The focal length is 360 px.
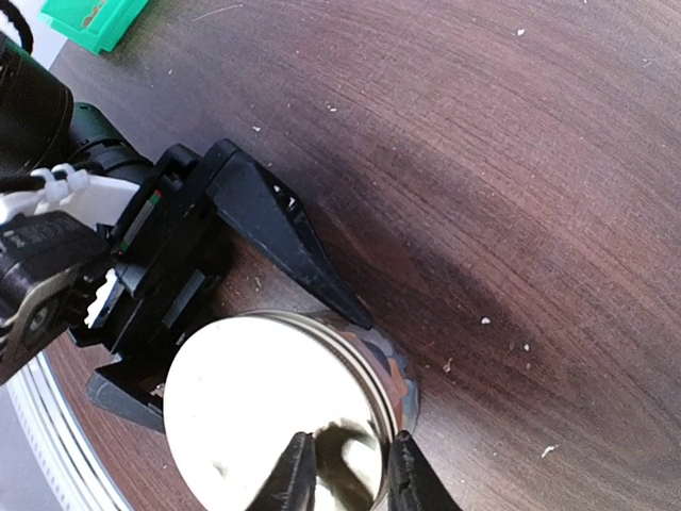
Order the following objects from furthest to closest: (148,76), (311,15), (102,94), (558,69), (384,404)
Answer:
(102,94) > (148,76) > (311,15) > (558,69) > (384,404)

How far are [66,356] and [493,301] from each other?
33.1cm

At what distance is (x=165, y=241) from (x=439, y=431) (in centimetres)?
13.7

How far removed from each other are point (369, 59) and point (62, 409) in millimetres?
377

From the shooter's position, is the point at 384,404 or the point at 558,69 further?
the point at 558,69

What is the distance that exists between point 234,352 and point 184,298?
8.1cm

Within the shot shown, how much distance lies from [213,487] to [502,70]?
0.22m

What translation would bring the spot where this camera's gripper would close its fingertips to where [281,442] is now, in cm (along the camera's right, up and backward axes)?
(-2.1, -0.1, -0.4)

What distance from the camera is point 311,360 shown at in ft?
0.31

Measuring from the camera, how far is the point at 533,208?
14.2cm

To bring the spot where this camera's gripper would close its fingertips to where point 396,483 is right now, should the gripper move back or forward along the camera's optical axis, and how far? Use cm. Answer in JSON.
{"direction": "back", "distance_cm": 1.7}

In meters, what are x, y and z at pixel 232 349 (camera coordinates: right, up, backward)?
(-0.034, -0.029, -0.104)

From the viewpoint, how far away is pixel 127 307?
141 millimetres

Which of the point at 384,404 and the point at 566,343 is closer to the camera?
the point at 384,404

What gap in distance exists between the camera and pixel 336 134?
0.590 feet

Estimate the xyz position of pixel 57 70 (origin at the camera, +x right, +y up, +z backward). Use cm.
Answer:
(-41.5, 26.3, -35.8)

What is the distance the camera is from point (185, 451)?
0.350 ft

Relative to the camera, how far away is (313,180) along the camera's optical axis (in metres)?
0.18

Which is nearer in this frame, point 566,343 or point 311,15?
point 566,343

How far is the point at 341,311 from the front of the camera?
0.13 metres

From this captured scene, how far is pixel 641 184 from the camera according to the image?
12.5 cm

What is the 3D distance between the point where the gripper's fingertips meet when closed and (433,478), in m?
0.03

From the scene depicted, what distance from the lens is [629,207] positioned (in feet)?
0.41

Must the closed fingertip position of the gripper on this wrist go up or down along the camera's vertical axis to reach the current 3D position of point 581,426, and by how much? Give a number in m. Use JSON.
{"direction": "down", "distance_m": 0.020}

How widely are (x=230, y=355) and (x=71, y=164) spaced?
5.09 inches

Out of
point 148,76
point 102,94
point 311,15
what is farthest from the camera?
point 102,94

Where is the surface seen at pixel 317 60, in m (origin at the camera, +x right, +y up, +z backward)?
(-0.017, 0.114, -0.192)
